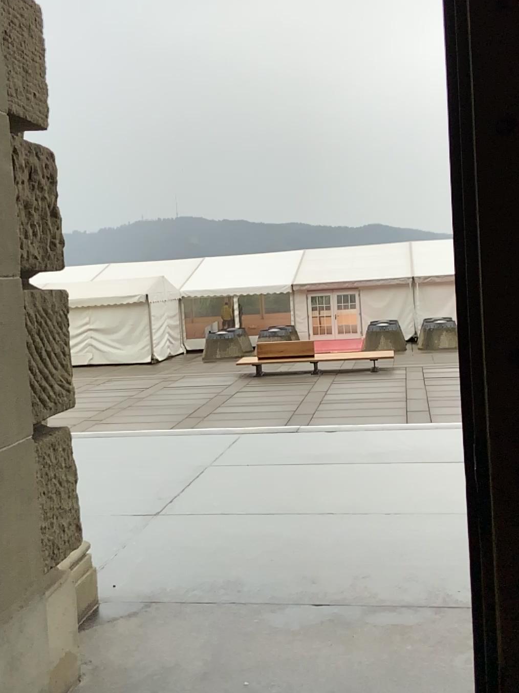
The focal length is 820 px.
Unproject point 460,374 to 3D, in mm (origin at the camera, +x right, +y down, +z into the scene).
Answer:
(481, 67, 1973)

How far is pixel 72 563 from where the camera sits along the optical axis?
3181 millimetres

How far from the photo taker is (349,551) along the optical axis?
4.11m

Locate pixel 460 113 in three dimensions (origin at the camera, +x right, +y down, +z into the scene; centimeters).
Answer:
(47, -54, 189)

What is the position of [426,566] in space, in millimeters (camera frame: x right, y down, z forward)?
(764, 1009, 3806)

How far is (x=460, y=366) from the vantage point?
196 centimetres

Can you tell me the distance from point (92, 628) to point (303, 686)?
1.01 metres

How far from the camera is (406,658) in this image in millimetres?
3016

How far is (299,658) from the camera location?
3.07 metres

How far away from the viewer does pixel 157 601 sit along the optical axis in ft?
12.2

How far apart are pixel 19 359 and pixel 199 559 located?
1.97 meters

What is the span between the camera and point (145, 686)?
9.56ft

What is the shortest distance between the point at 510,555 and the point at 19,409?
4.94 ft

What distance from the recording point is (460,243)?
1.91m

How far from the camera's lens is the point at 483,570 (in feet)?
6.38
